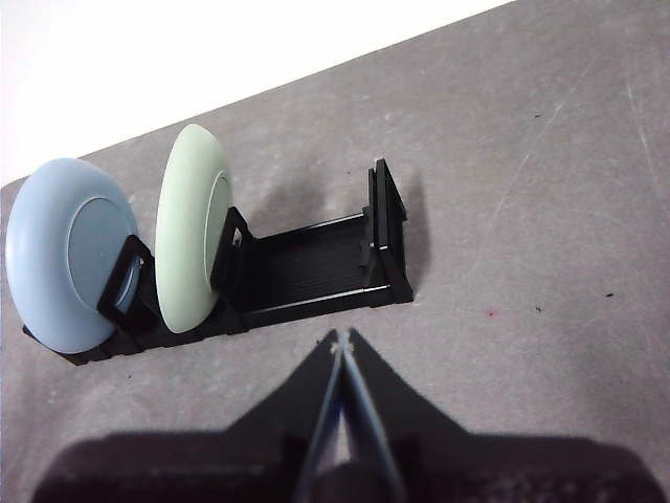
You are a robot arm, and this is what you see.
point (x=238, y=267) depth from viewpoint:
19.9 inches
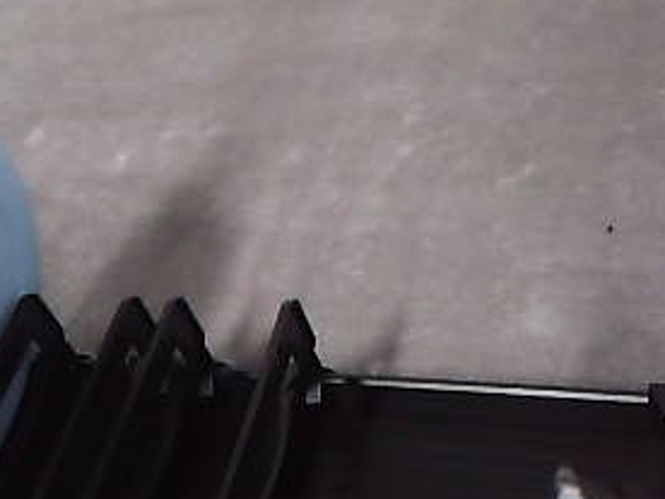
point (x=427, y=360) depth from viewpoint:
19.4 inches
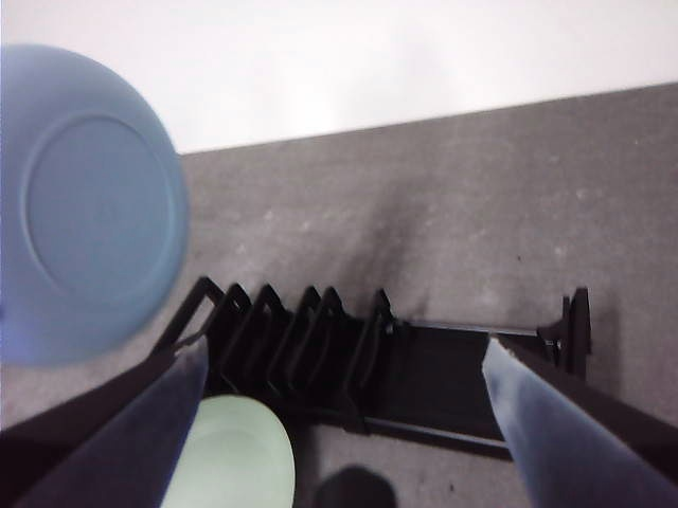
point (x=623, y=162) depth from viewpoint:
21.2 inches
